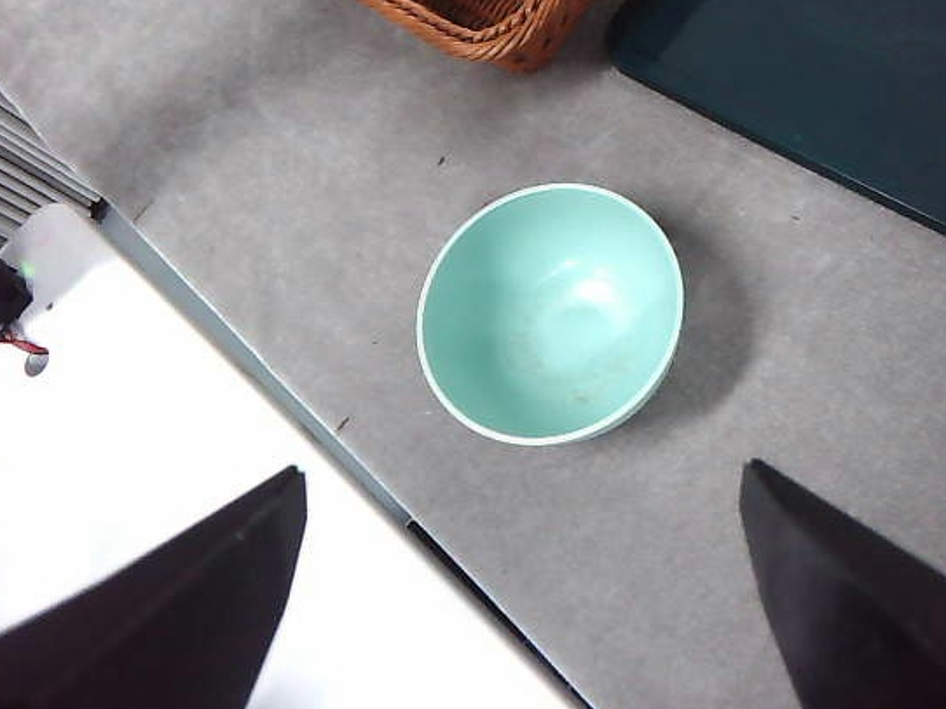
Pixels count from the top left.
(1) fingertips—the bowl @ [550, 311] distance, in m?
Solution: 0.270
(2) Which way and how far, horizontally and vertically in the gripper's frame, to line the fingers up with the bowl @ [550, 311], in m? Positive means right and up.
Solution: (0.013, -0.075)
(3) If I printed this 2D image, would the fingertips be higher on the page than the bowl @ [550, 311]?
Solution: no
